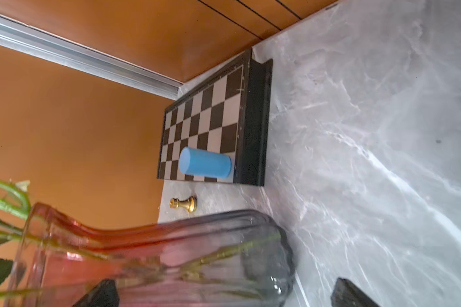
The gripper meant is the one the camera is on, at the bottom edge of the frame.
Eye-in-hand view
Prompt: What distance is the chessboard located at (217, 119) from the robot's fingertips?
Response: around 253 millimetres

